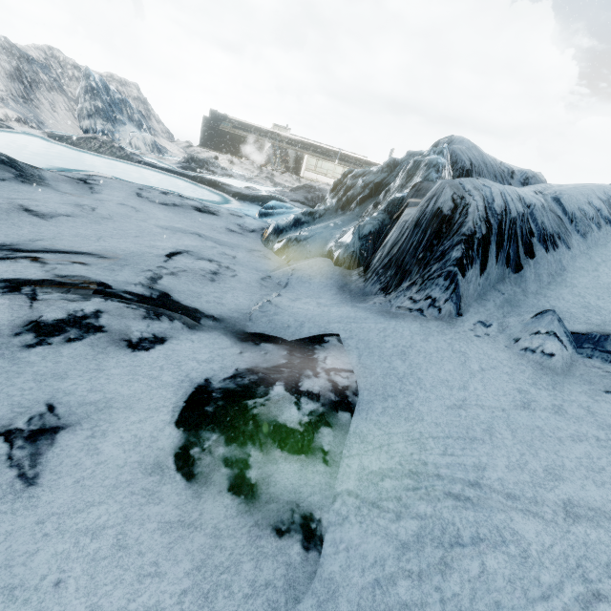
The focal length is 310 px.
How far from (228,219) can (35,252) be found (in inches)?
287

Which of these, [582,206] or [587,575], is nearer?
[587,575]

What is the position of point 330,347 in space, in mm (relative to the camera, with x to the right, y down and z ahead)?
(363, 596, 4387)

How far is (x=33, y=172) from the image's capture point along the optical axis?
1035cm

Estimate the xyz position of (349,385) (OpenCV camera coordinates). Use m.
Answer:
(0.54, 0.97, 3.72)

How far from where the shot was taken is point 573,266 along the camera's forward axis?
5836 millimetres

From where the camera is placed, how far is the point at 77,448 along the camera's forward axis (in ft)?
8.28

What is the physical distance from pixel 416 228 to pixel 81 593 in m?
6.38

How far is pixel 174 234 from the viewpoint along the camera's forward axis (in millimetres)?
8828

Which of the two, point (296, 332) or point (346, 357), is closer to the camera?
point (346, 357)

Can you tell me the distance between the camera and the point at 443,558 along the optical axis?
2158 millimetres

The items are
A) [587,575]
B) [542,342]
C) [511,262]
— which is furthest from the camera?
[511,262]

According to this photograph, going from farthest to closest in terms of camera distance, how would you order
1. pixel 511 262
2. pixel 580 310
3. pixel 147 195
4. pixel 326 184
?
pixel 326 184, pixel 147 195, pixel 511 262, pixel 580 310

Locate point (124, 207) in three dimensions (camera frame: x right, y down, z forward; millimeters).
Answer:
(-5848, -3163, 9875)

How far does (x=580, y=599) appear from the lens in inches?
74.9

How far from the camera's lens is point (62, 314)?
11.8 feet

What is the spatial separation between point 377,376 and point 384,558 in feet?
6.37

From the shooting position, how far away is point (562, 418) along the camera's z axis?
315 centimetres

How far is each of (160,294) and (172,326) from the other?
1.26 metres

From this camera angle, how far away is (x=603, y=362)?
3854 millimetres

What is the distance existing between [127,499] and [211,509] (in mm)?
632

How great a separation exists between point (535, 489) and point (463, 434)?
68 centimetres
